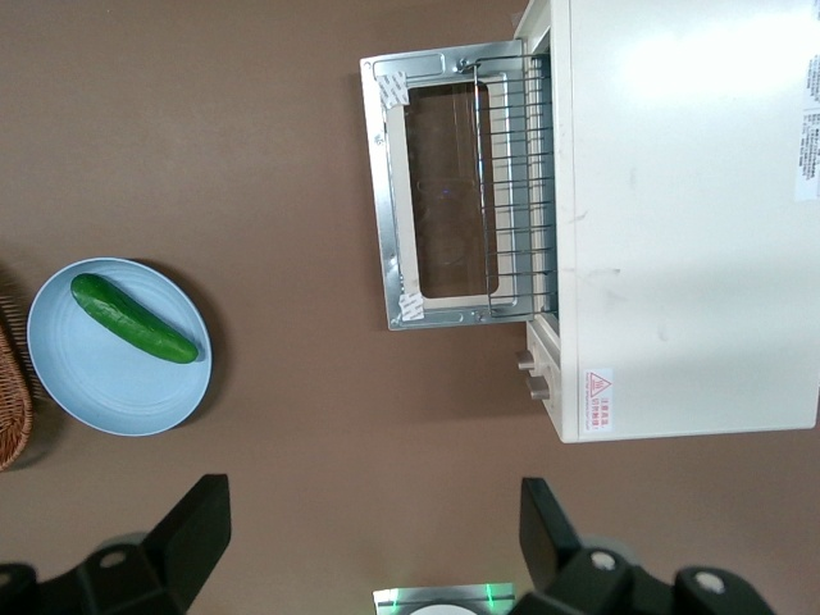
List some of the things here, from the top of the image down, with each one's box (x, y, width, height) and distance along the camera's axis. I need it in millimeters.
white toaster oven: [360, 0, 460, 442], 352 mm
light blue plate: [28, 258, 183, 178], 620 mm
green cucumber: [70, 273, 129, 91], 566 mm
brown wicker basket: [0, 324, 32, 148], 616 mm

